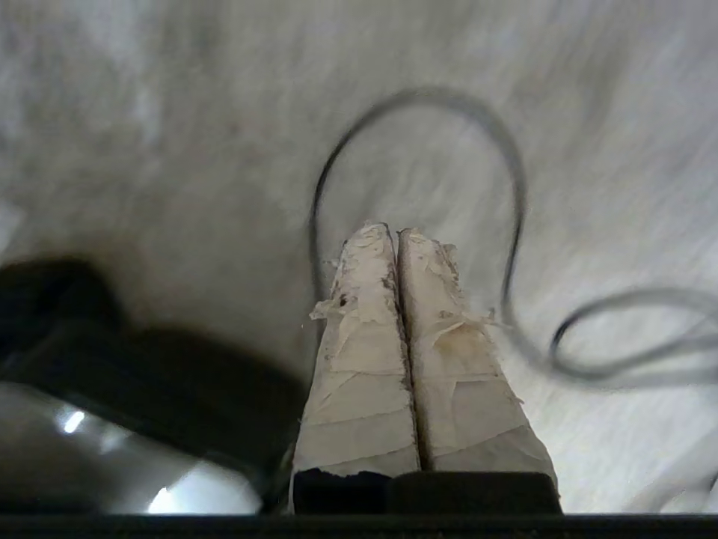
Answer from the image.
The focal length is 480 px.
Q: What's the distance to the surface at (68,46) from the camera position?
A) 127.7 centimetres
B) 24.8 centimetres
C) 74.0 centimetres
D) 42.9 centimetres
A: D)
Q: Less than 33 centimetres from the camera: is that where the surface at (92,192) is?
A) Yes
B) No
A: B)
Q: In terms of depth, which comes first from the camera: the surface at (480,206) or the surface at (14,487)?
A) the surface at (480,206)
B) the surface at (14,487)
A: B)
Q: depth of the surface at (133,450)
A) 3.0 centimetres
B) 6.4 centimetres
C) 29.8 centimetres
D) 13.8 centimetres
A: C)
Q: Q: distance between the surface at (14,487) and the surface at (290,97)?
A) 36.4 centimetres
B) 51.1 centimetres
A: A)
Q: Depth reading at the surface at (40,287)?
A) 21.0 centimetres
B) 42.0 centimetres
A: B)
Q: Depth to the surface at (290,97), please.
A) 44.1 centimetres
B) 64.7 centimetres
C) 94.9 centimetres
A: A)
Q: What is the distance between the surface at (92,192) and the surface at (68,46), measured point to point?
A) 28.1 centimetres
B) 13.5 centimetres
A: B)
